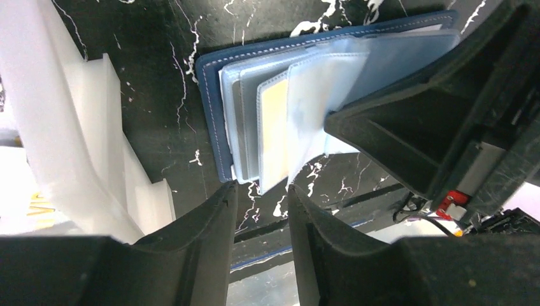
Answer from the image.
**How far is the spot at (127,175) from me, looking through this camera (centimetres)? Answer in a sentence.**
In this image, the depth of the spot at (127,175) is roughly 14.2 cm.

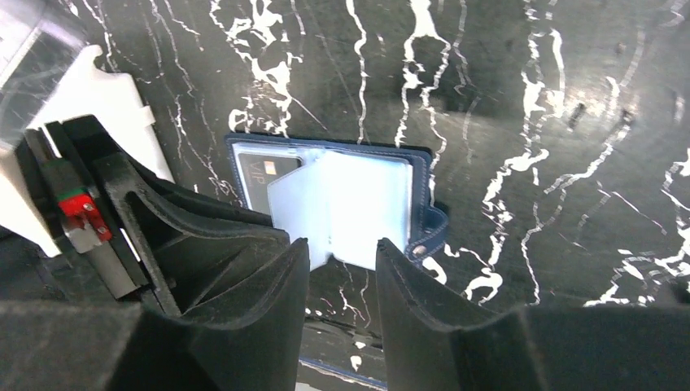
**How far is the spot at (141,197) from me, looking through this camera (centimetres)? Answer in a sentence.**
In this image, the depth of the spot at (141,197) is roughly 12.0 cm.

